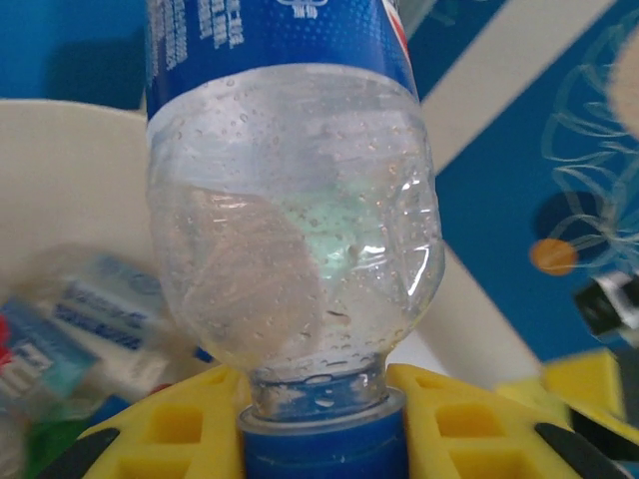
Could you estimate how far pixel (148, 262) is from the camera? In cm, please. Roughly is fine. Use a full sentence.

From where the picture was taken, pixel (148, 262) is about 37 cm away.

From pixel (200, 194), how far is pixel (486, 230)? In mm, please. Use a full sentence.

distance from pixel (200, 194) to pixel (486, 230) is roughly 676 mm

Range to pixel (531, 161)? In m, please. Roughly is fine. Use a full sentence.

Relative to the camera, pixel (531, 161) sits at a depth of 0.60 m.

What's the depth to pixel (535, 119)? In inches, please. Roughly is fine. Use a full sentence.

From the viewpoint of this photo, pixel (535, 119) is 23 in away.

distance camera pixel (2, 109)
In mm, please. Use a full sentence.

The distance between the lens and pixel (2, 109) is 233 mm.

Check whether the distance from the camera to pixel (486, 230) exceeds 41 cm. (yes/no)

yes

